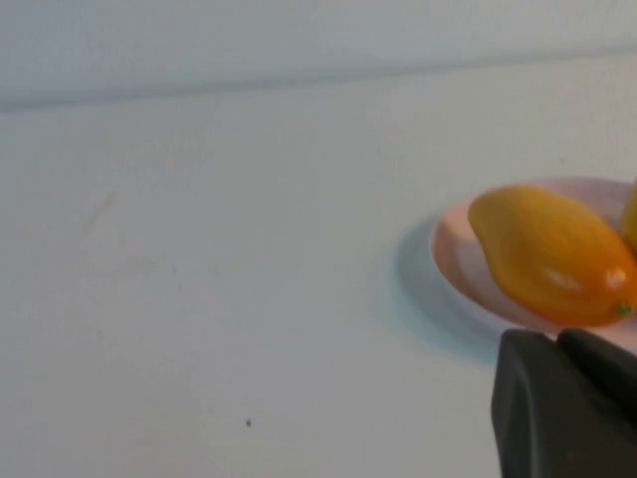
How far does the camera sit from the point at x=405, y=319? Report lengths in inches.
14.3 inches
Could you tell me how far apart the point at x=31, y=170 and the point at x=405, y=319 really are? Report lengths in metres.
0.460 metres
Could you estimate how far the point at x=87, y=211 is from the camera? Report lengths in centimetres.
54.2 centimetres
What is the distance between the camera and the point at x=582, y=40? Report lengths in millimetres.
757 millimetres
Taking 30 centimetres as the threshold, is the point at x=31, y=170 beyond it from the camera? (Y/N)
Y
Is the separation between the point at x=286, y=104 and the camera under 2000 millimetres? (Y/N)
Y
